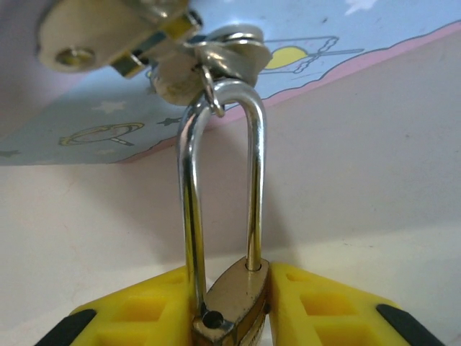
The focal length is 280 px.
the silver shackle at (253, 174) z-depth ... 2.9 inches
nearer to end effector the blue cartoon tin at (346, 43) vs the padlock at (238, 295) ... The padlock
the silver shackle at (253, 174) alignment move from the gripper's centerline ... Right: 0.2 inches, up: 1.5 inches
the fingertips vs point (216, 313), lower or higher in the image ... Higher
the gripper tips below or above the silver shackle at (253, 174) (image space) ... Below
